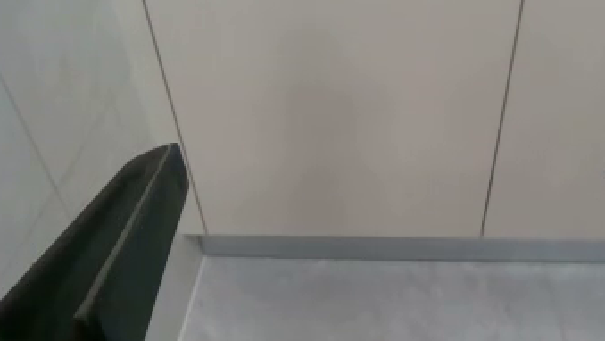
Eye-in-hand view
### Is the spot at pixel (220, 191) in front of the double-door cabinet seen at (323, 38), as seen from the camera?
A) No B) Yes
A

### Give me the range from the camera to the spot at pixel (523, 16).
A) 217 cm B) 31 cm C) 60 cm D) 114 cm
C

### please estimate depth for the spot at pixel (564, 302)
A) 292 cm B) 157 cm C) 84 cm
C

### depth of the spot at pixel (382, 115)
A) 8 cm B) 16 cm C) 69 cm D) 34 cm
C

### The spot at pixel (523, 16) to the double-door cabinet seen at (323, 38), how far?
A) 12 cm B) 22 cm
B

